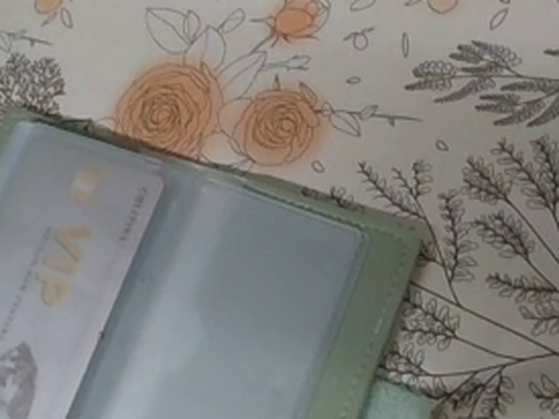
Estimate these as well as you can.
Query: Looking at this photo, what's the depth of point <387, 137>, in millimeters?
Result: approx. 240 millimeters
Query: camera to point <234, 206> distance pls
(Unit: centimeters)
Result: approx. 24.2 centimeters
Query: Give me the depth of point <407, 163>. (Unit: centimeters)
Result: approx. 23.6 centimeters
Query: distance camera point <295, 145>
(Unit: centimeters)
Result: approx. 25.0 centimeters
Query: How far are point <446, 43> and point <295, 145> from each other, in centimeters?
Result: approx. 5.6 centimeters
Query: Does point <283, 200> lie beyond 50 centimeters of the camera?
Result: no
